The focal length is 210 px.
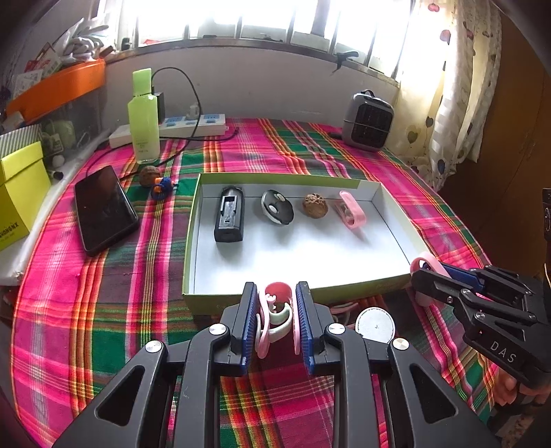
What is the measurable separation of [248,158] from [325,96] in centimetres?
42.7

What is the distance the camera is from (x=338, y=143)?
0.446 m

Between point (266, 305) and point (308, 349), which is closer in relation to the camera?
point (308, 349)

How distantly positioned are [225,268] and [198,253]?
0.101 ft

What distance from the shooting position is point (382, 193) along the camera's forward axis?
0.864 ft

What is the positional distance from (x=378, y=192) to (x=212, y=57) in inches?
20.35

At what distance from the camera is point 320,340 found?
74 mm

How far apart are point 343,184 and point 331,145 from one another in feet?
0.704

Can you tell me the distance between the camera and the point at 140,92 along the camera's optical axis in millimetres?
206

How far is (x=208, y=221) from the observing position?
21.6 centimetres

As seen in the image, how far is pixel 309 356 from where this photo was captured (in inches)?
2.73

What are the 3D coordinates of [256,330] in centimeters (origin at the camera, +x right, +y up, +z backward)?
(-1.0, -4.8, -9.8)

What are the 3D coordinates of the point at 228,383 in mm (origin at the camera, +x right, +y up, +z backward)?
(-33, -105, -119)

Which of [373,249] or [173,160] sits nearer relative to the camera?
[373,249]

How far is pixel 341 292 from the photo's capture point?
0.513 feet

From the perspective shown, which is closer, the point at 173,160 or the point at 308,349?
the point at 308,349

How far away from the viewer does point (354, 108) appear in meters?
0.380

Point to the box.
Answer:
[193,238]
